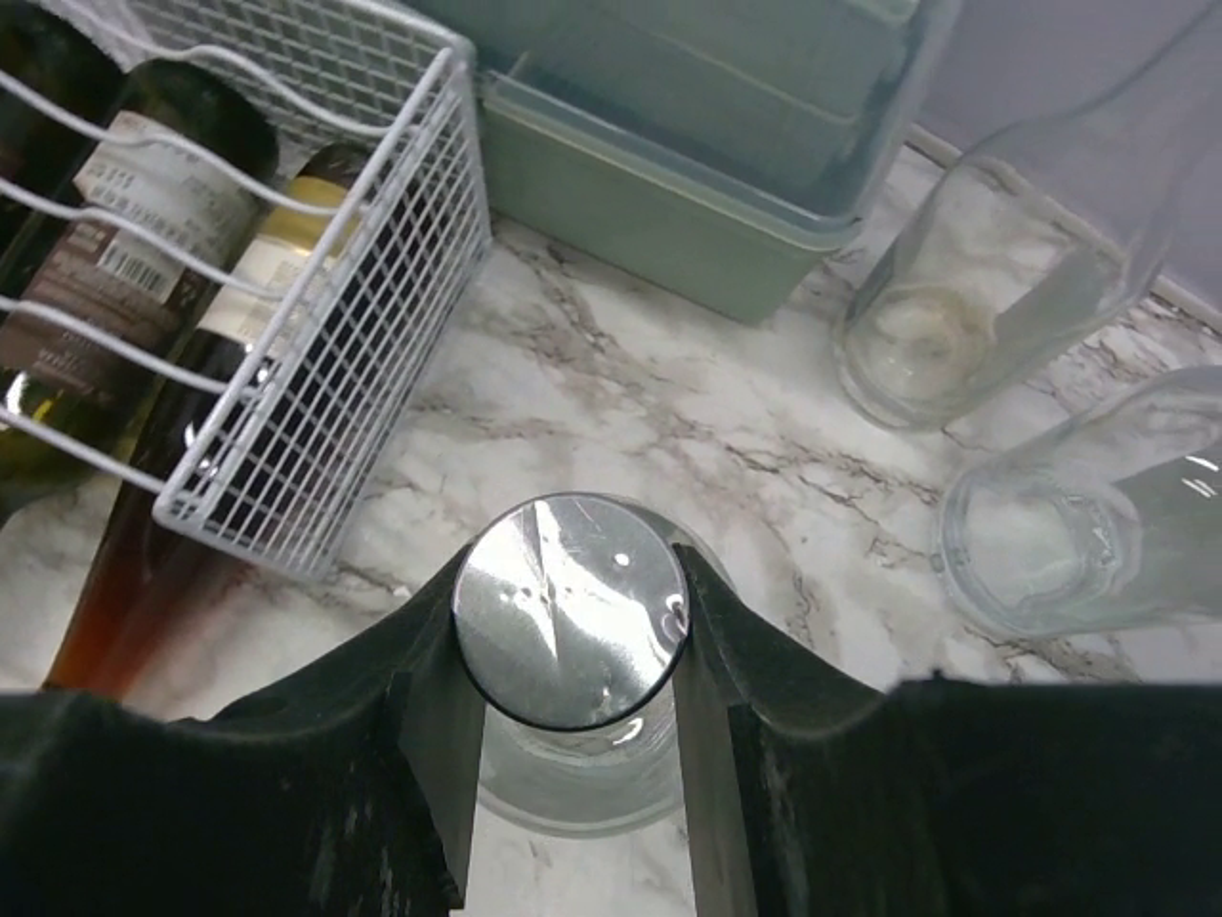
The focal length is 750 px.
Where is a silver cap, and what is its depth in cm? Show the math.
Pixel: (569, 591)
Endpoints: (461, 648), (682, 575)
Span in the image = √((682 - 461)² + (648 - 575)²) = 233 px
True span ≈ 3.3 cm
Depth = focal length × true span / span in the image = 750 × 3.3 / 233 = 10.6 cm
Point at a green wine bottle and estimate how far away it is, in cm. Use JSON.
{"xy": [107, 277], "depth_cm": 31.6}
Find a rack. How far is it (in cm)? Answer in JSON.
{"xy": [270, 478], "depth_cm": 27.3}
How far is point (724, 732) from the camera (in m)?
0.067
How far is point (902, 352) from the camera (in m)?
0.361
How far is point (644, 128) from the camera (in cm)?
31.7
